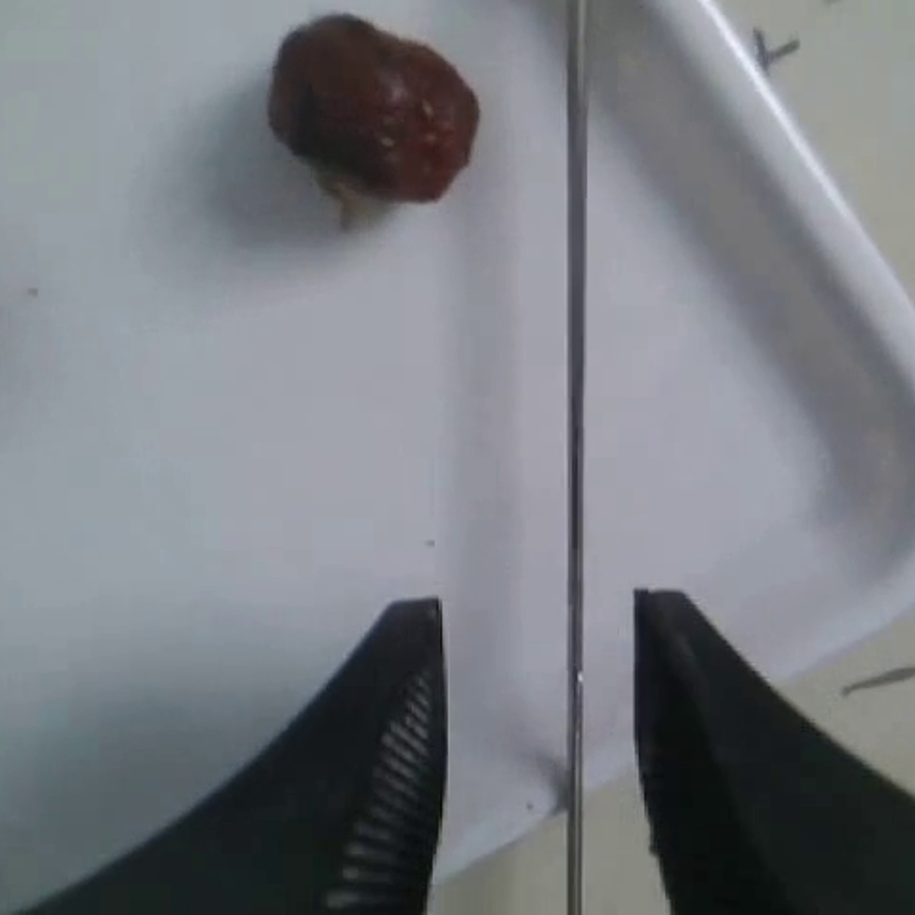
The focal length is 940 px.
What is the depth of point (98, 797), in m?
0.170
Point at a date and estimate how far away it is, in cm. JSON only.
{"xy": [374, 105], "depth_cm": 11.2}
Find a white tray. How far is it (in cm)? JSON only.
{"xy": [203, 477], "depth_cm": 15.0}
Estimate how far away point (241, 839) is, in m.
0.068
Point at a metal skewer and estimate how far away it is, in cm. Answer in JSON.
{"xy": [574, 380], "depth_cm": 14.4}
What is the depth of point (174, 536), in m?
0.154
